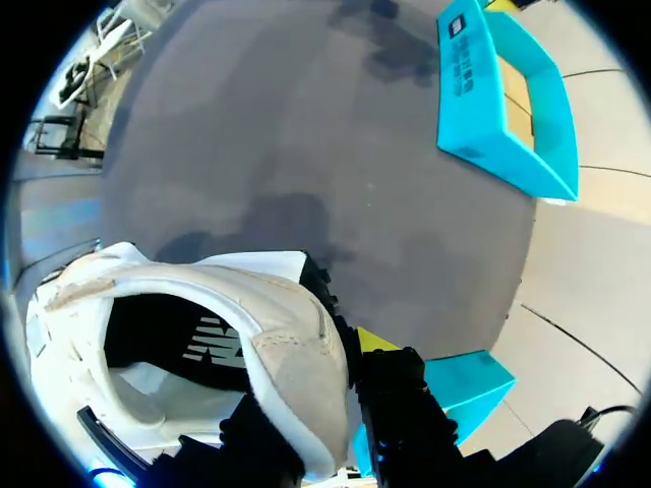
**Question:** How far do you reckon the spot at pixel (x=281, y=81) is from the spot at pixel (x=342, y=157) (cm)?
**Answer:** 15.4 centimetres

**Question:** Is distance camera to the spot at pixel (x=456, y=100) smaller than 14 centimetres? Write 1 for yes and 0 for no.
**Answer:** 0

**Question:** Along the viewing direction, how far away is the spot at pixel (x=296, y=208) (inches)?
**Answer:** 11.2 inches

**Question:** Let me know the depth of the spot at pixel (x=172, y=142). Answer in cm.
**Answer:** 22.7 centimetres

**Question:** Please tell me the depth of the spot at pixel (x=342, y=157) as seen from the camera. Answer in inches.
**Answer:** 10.9 inches

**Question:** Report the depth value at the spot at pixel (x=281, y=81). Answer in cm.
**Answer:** 23.3 centimetres

